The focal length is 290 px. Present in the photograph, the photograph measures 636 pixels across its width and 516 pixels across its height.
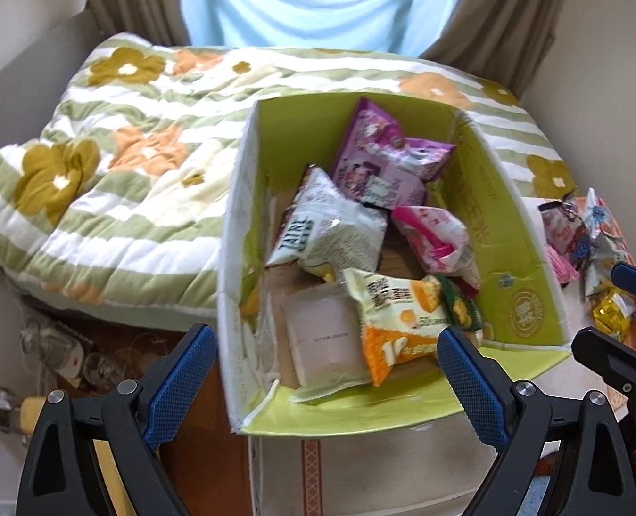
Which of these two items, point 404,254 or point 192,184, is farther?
point 192,184

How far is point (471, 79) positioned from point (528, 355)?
130.4cm

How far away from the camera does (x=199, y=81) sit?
811 millimetres

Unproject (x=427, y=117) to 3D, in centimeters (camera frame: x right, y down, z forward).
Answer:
(13.3, -17.0, 30.7)

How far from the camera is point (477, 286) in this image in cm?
28.6

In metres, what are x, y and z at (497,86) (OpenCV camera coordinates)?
(0.847, -0.809, 1.005)

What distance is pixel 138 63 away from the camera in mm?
747

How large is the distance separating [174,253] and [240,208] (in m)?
0.361

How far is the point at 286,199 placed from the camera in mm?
350

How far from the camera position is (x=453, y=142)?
31.8 cm

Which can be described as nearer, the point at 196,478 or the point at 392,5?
the point at 196,478

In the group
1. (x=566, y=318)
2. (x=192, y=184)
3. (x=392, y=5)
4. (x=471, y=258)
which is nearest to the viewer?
(x=566, y=318)

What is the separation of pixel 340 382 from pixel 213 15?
1.592 metres

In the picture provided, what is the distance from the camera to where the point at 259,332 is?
24.1 centimetres

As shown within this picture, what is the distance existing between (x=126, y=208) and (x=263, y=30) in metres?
1.151

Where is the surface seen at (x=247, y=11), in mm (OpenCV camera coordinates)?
(-353, -1185, 993)

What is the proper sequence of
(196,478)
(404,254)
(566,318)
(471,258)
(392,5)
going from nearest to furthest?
(566,318)
(471,258)
(404,254)
(196,478)
(392,5)

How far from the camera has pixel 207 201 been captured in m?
0.596

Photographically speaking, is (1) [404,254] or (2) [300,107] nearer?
(2) [300,107]

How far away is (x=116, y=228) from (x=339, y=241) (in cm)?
54.2

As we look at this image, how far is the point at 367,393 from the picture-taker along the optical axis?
0.232 meters

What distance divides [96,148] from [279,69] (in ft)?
2.178

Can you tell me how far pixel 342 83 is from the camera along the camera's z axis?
86.2 cm
